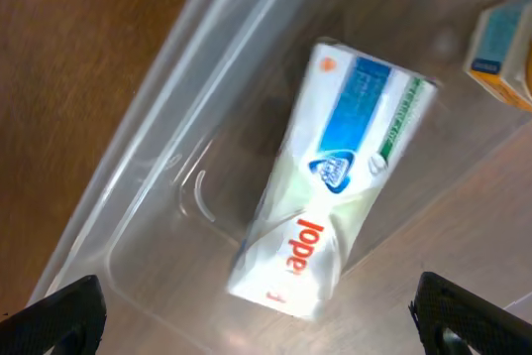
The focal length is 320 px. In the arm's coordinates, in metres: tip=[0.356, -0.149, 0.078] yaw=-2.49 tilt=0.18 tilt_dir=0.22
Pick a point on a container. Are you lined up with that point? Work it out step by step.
Container: pixel (138, 172)
Where the gripper would land: (279, 215)
Gap right in the picture ≈ -0.088 m
Gap up in the picture ≈ -0.001 m
Picture right, in the arm's axes = (cos(yaw), sin(yaw)) = (cos(-2.49), sin(-2.49)) = (-0.795, -0.606)
Picture up, in the arm's axes = (-sin(yaw), cos(yaw)) = (0.606, -0.795)
Move = gap right · picture right + gap up · picture up = -0.088 · (-0.795, -0.606) + (-0.001) · (0.606, -0.795) = (0.069, 0.054) m
Goal = tip + move = (0.356, -0.149) + (0.069, 0.054) = (0.425, -0.095) m
Distance to move = √(0.069² + 0.054²) = 0.088 m
Lined up (within 0.02 m)? 0.088 ≥ 0.02, so no
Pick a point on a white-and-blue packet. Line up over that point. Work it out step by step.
White-and-blue packet: pixel (326, 212)
Where the gripper would land: (279, 215)
Gap right in the picture ≈ 0.020 m
Gap up in the picture ≈ 0.003 m
Picture right, in the arm's axes = (cos(yaw), sin(yaw)) = (cos(-2.49), sin(-2.49)) = (-0.795, -0.606)
Picture up, in the arm's axes = (-sin(yaw), cos(yaw)) = (0.606, -0.795)
Move = gap right · picture right + gap up · picture up = 0.020 · (-0.795, -0.606) + 0.003 · (0.606, -0.795) = (-0.014, -0.015) m
Goal = tip + move = (0.356, -0.149) + (-0.014, -0.015) = (0.342, -0.164) m
Distance to move = √((-0.014)² + (-0.015)²) = 0.021 m
Lined up before moving (within 0.02 m)? 0.021 ≥ 0.02, so no
